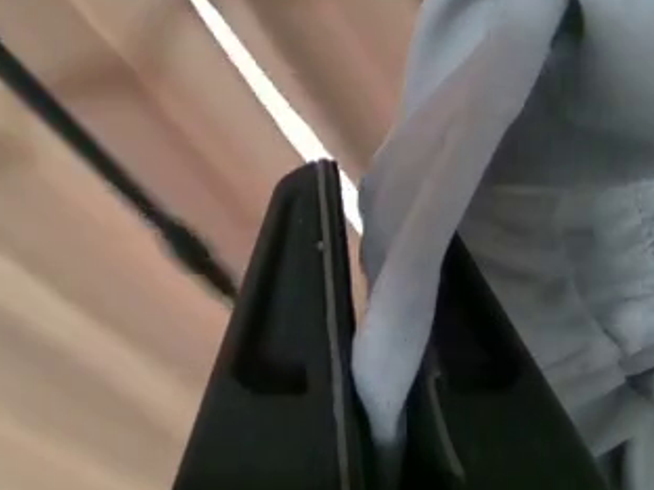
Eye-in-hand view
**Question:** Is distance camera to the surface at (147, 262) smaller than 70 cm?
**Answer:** Nope

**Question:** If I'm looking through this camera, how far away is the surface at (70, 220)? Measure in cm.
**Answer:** 78.7 cm

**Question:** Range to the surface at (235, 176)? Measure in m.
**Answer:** 0.855 m

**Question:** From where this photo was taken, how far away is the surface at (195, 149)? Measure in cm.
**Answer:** 80.9 cm

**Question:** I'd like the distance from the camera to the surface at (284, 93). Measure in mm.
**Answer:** 794 mm

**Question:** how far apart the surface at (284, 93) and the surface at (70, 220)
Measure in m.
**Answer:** 0.293 m

